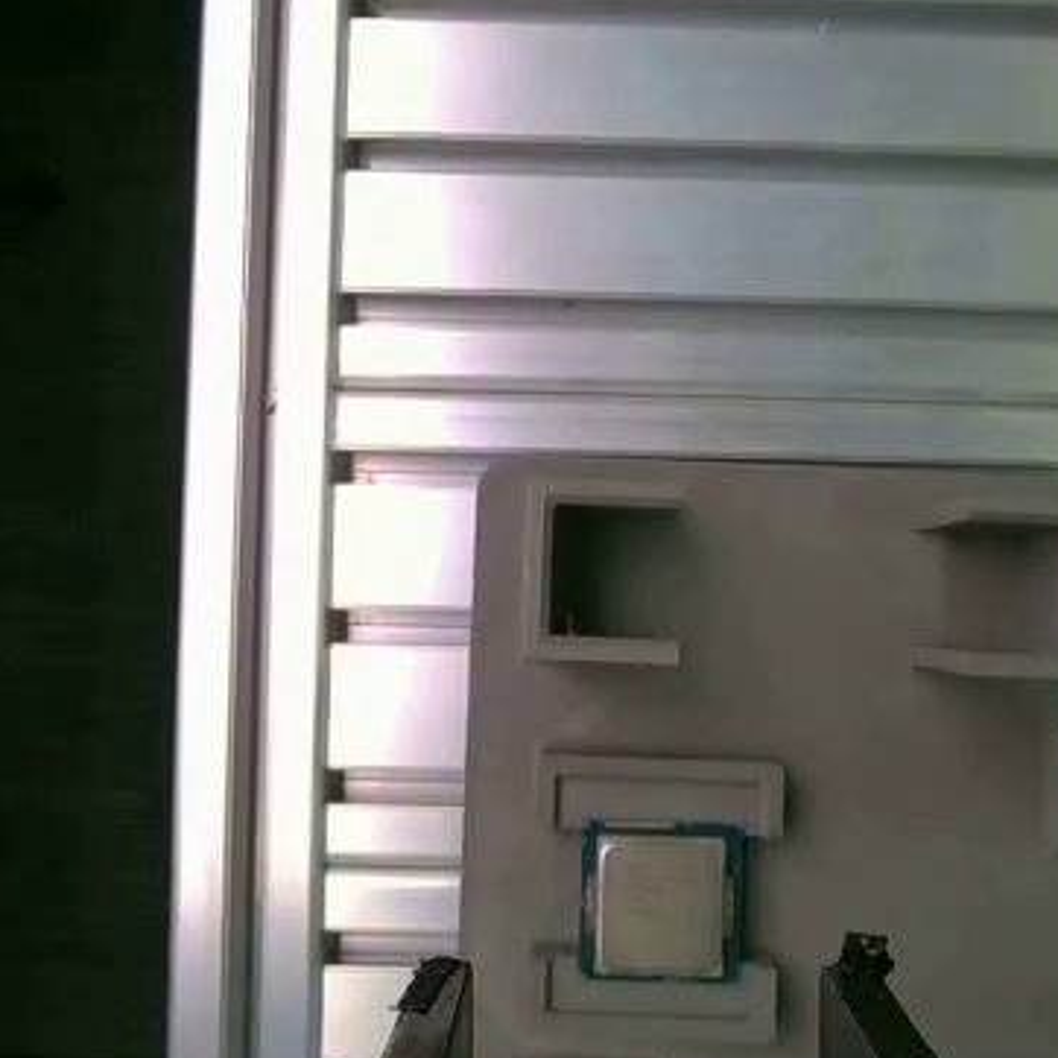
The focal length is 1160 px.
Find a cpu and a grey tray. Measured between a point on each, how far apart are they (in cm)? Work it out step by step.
Cpu: at (661, 904), depth ≈ 26.7 cm
Grey tray: at (875, 767), depth ≈ 28.3 cm
Difference across the image ≈ 6.0 cm
Depth difference = 28.3 − 26.7 = 1.6 cm
Total distance = √(difference across the image² + depth difference²) = √(6.0² + 1.6²) = 6.2 cm
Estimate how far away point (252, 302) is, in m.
0.295
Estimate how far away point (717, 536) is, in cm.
28.5
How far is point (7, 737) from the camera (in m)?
1.137
